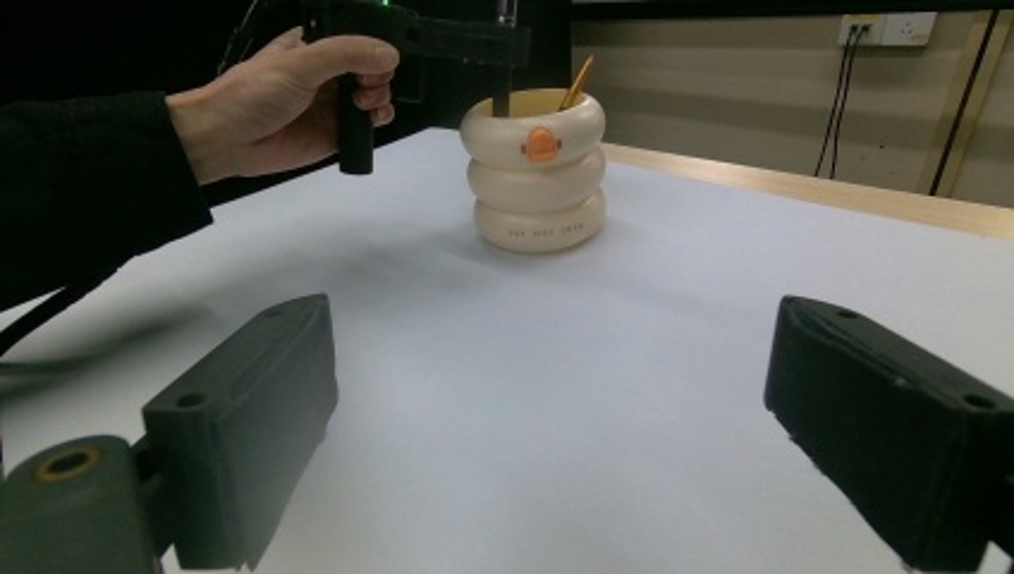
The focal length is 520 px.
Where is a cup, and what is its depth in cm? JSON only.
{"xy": [536, 166], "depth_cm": 33.8}
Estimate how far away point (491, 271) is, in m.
0.37
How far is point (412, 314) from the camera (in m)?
0.34
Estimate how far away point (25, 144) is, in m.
0.27
